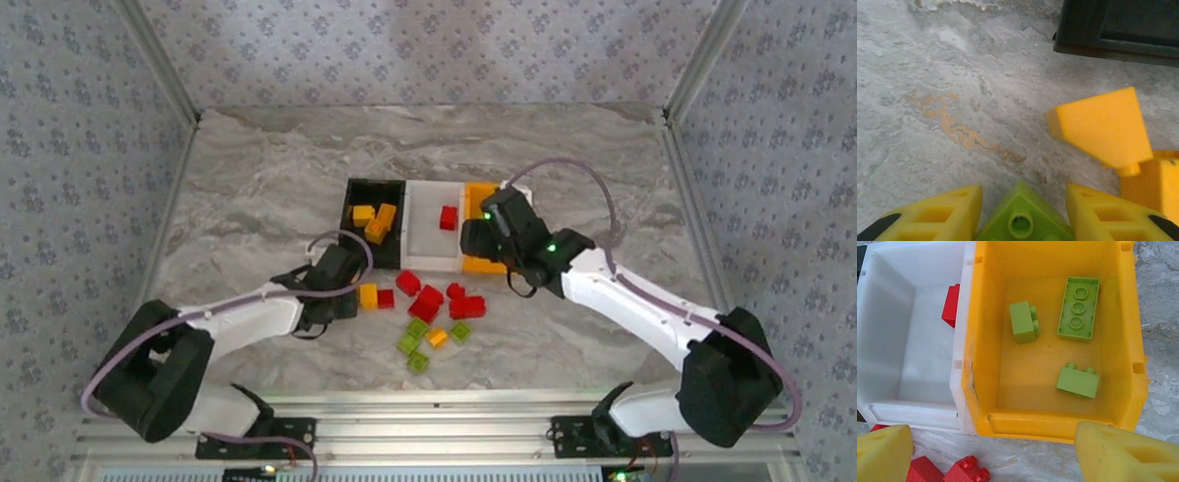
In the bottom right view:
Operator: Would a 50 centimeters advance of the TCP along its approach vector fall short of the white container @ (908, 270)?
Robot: No.
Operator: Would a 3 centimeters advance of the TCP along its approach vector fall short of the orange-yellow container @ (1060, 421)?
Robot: Yes.
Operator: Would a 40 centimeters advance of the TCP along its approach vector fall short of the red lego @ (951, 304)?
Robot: No.
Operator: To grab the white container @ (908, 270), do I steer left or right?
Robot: Left.
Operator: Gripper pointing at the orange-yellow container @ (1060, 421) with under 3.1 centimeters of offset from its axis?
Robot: No.
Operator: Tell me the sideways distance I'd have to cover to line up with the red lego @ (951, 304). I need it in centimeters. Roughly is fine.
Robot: Left: 4 centimeters.
